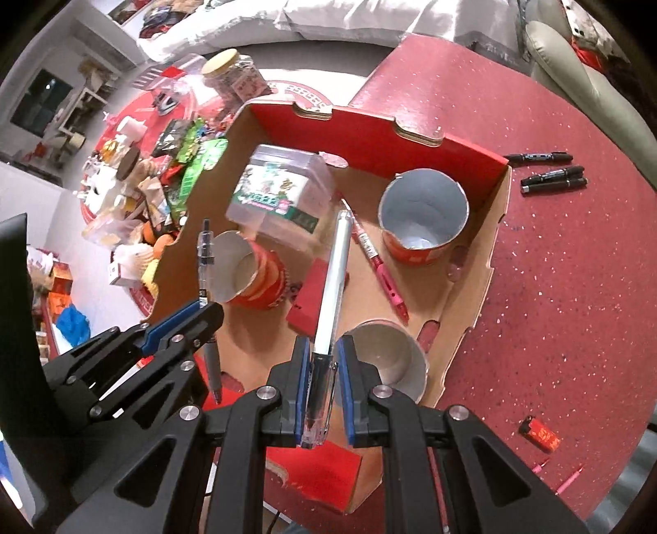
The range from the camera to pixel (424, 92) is 22.7 centimetres.
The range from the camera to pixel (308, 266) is 25.2 centimetres.
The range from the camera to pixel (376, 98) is 24.8 centimetres.
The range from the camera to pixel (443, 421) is 6.2 centimetres.
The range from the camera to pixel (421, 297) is 21.8 centimetres.
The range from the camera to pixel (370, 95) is 25.1 centimetres.
